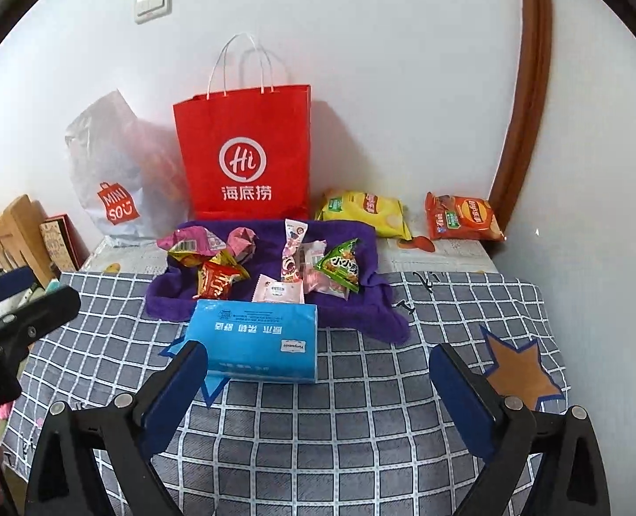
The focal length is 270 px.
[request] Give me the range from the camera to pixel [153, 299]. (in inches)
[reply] 13.5
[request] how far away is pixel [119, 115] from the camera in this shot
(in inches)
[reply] 12.8
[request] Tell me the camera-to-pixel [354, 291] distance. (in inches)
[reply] 15.2
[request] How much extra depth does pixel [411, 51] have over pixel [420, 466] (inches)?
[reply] 7.1
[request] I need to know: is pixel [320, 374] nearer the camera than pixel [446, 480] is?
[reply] no
